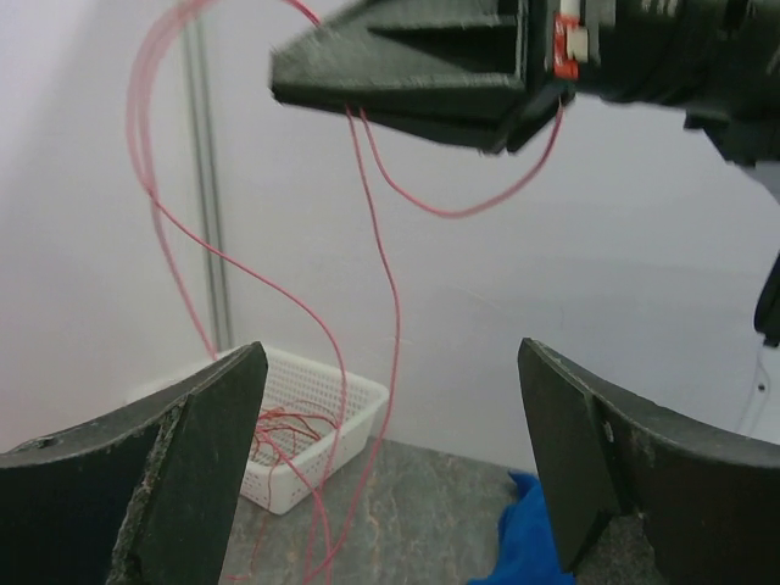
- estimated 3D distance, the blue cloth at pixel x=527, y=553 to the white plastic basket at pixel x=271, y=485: 12.3 in
